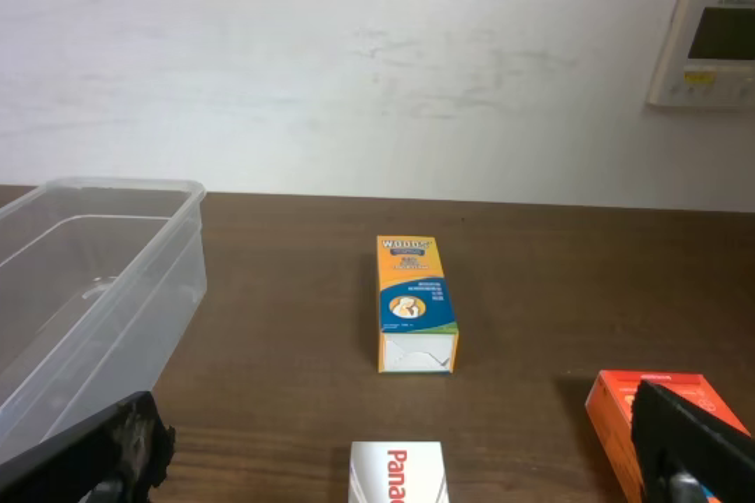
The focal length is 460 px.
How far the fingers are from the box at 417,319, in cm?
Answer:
24.2 cm
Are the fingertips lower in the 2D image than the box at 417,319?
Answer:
Yes
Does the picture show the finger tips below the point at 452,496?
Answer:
No
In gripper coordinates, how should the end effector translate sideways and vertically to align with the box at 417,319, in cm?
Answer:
2.8 cm to the right, then 11.4 cm down
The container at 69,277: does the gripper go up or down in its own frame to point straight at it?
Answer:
Down
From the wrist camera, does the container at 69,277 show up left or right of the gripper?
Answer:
Left
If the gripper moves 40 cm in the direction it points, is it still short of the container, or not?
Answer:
No
